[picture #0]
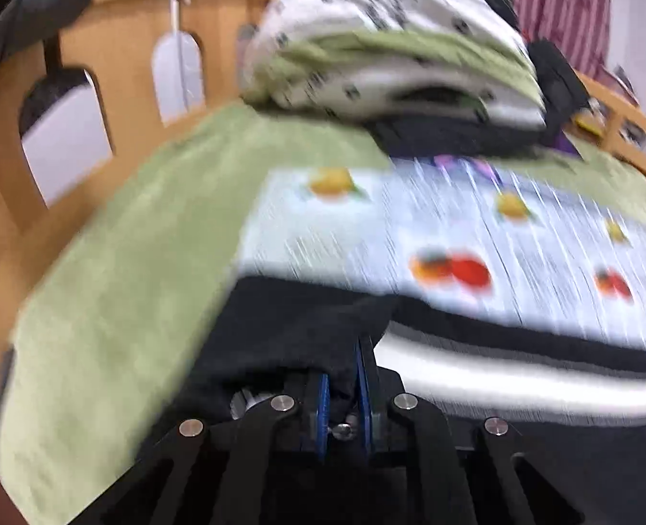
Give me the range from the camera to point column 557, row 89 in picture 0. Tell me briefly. About 0.45m from the camera.
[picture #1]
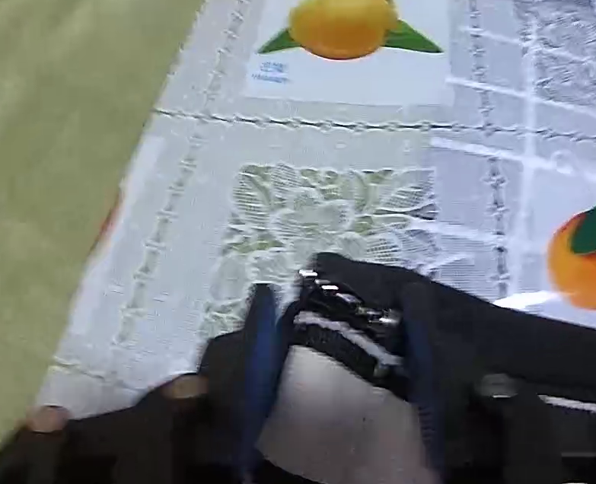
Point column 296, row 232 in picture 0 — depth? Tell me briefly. 0.29m or so.
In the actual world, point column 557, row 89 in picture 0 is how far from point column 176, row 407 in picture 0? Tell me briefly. Approximately 0.88m.
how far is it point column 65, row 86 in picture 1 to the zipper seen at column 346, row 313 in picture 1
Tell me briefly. They're about 0.19m apart.
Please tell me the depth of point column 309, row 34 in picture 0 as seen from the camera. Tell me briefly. I'd say 0.43m.
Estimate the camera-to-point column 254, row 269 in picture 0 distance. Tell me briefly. About 0.26m.
